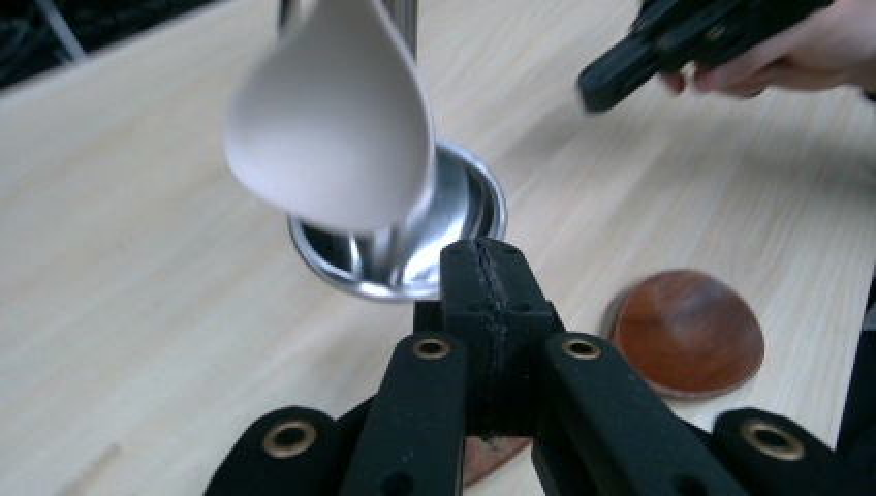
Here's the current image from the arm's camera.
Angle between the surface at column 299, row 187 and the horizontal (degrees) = 38
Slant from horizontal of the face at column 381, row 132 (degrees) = 62
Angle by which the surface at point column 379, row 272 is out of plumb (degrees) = 81
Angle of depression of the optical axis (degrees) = 55
